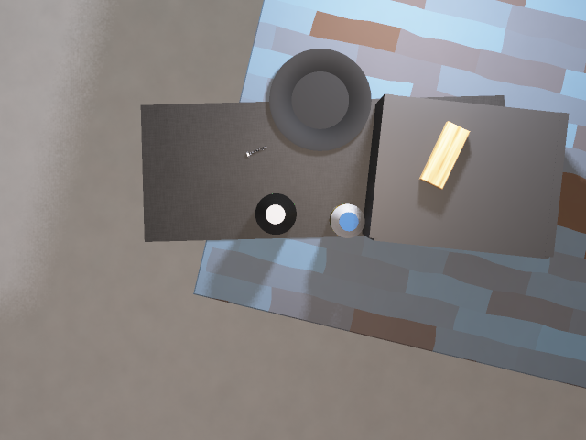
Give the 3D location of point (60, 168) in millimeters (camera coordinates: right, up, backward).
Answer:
(-534, 119, -3363)

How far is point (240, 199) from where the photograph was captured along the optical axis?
2.429 metres

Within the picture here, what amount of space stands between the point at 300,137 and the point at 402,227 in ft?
1.015

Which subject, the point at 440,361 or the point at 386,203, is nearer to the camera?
the point at 386,203

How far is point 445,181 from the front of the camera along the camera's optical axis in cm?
216.0

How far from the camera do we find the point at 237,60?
335.9 centimetres

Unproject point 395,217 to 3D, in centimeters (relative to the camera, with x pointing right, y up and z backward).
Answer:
(15.3, 0.3, -219.1)

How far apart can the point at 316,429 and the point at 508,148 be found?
53.13 inches

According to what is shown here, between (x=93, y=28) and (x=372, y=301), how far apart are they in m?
1.237

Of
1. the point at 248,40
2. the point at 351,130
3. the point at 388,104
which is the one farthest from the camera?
the point at 248,40

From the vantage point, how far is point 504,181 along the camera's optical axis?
86.21 inches

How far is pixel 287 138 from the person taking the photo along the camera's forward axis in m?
2.414

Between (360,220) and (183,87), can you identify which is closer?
(360,220)

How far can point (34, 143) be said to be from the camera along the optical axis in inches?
132.38

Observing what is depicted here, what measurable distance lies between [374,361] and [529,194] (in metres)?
1.246

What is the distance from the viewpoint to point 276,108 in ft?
7.921

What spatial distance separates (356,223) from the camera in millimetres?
2279

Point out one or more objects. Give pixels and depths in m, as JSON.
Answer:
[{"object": "bottle", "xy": [276, 214], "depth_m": 2.257}]
